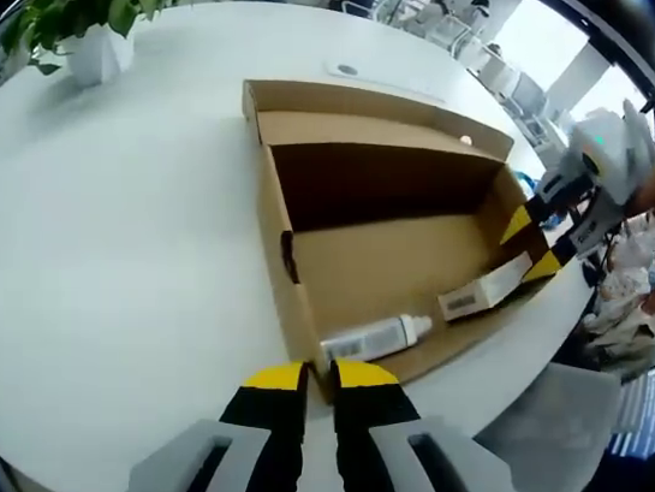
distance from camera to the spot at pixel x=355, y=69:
41.0 cm
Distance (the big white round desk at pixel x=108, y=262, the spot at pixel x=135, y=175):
9.8 cm
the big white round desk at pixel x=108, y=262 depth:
16.3 cm
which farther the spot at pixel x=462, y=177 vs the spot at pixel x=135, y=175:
the spot at pixel x=462, y=177
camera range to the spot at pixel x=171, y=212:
20.0 cm
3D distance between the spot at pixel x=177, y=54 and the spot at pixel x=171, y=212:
37.1 cm
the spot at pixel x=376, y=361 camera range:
17.2 cm
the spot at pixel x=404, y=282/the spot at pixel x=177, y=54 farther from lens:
the spot at pixel x=177, y=54
